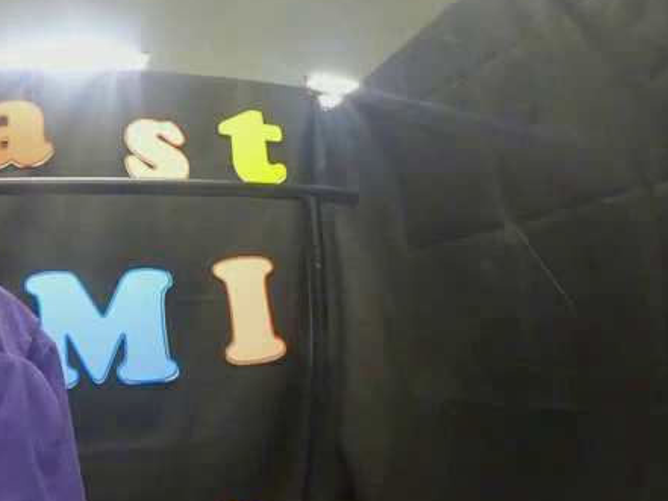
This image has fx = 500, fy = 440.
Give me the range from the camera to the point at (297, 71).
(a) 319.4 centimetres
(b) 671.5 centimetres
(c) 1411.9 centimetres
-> (a) 319.4 centimetres
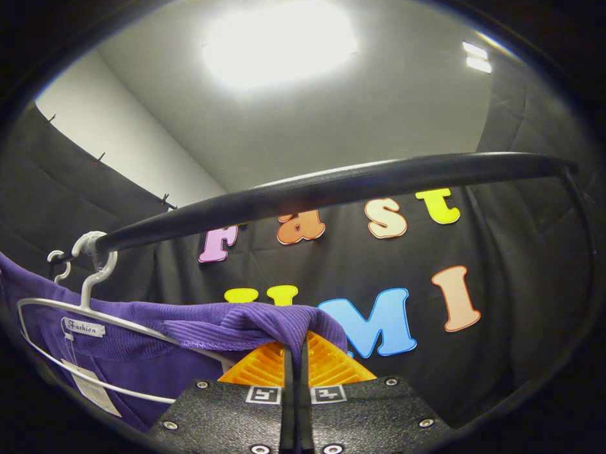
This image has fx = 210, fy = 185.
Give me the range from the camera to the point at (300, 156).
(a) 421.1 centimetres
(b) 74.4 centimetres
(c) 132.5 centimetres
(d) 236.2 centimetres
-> (d) 236.2 centimetres
